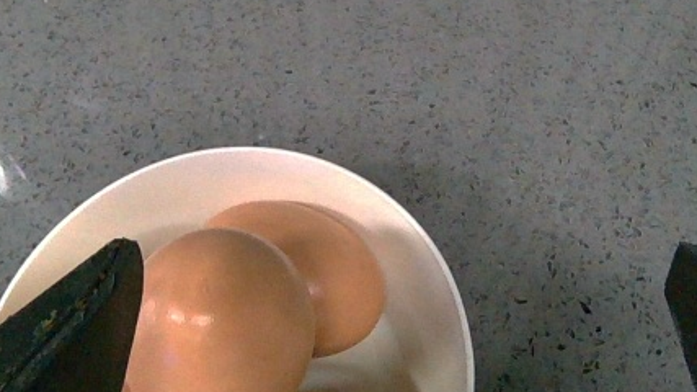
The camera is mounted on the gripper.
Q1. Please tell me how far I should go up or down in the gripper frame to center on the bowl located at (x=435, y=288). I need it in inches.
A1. Shift 2.1 inches down.

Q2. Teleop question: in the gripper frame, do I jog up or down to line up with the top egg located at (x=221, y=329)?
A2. Move the gripper down.

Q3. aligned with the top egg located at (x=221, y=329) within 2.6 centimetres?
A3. nope

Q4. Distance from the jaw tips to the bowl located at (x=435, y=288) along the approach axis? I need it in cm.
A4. Around 4.7 centimetres to go.

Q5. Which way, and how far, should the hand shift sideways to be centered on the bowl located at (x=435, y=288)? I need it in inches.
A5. Approximately 0.7 inches to the right.

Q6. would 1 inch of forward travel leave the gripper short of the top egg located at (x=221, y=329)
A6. nope

